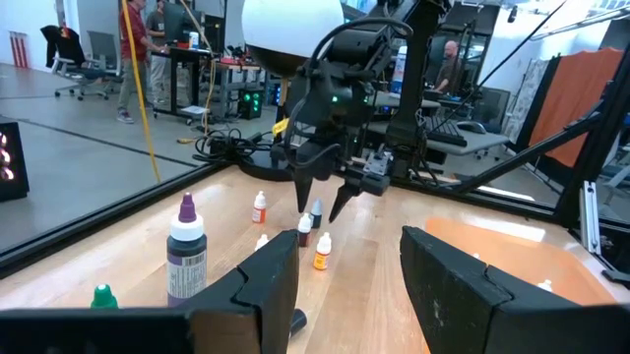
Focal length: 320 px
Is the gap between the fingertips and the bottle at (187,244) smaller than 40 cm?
yes
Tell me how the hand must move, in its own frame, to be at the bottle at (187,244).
12.4 cm left, 9.1 cm down and 14.4 cm forward
